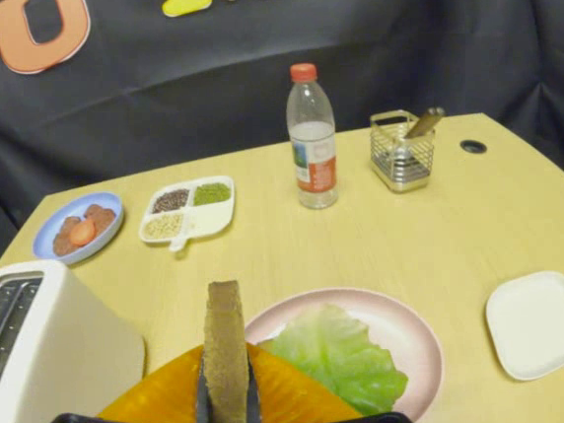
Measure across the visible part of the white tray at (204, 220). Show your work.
Actual size ≈ 17.1 cm
Edge pixels: (138, 226), (234, 202)
Size in pixels = √((234 - 138)² + (226 - 202)²) = 99 px
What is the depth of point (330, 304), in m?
0.31
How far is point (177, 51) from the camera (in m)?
0.66
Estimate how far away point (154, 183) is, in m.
0.68
